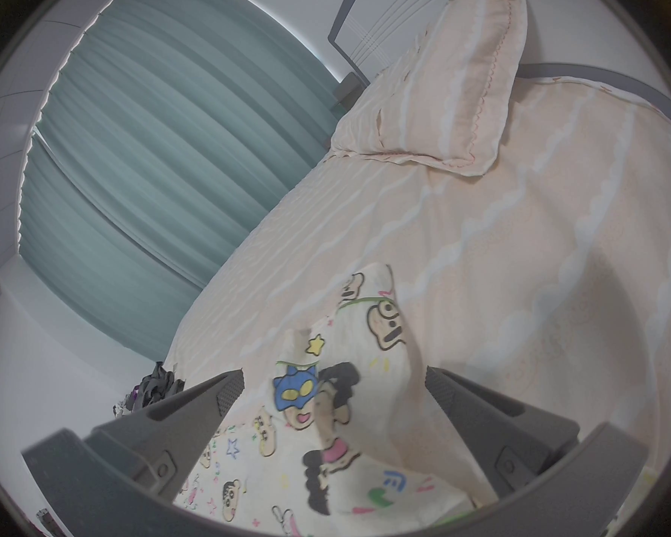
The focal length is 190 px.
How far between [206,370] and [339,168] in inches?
23.63

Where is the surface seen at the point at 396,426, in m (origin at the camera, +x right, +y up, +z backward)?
(0.034, -0.084, -0.084)

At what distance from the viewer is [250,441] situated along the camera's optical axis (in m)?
0.130

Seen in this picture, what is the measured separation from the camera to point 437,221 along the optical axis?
164 mm

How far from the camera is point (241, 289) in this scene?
1.545 feet

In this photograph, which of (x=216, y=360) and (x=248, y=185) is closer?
(x=216, y=360)

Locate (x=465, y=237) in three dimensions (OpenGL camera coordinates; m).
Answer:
(0.102, 0.024, -0.135)

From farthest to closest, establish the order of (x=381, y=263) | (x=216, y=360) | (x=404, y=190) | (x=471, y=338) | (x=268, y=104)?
(x=268, y=104)
(x=216, y=360)
(x=404, y=190)
(x=381, y=263)
(x=471, y=338)

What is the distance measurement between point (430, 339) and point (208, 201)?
144.5 cm

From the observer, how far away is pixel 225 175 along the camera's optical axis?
1.076 m

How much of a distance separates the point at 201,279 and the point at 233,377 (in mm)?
1648

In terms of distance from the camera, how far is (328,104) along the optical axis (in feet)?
3.449

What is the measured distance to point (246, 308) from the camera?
0.363 m

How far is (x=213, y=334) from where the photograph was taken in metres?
0.432

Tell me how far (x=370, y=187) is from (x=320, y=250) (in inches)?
5.14

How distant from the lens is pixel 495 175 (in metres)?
0.149

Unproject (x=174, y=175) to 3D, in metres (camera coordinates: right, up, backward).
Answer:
(-1.048, 0.622, -0.969)

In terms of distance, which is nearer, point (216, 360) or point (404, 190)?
point (404, 190)

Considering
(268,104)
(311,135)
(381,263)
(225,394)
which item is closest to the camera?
(225,394)

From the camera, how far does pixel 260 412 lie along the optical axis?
14.1 centimetres

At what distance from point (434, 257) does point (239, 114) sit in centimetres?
137.4

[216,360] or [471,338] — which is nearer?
[471,338]

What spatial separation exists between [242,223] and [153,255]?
0.796 m
